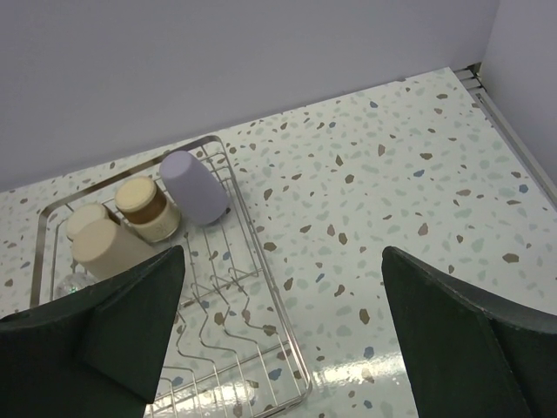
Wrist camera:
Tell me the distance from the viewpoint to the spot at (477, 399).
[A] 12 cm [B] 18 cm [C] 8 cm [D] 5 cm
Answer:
C
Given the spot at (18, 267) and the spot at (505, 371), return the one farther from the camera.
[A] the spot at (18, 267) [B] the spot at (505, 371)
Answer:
A
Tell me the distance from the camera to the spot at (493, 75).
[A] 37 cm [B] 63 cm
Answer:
B
